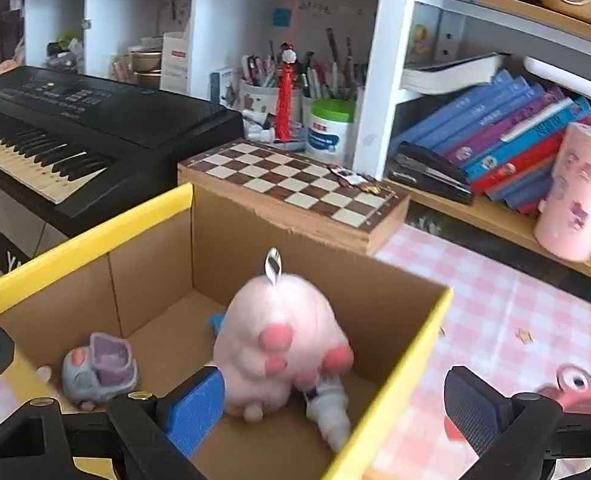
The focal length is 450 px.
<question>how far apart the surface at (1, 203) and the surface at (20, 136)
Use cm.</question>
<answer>67.4 cm.</answer>
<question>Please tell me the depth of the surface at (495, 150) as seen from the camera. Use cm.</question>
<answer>57.6 cm.</answer>
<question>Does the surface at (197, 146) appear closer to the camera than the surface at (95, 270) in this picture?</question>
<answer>No.</answer>
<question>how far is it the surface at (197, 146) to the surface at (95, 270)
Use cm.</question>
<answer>40.0 cm.</answer>
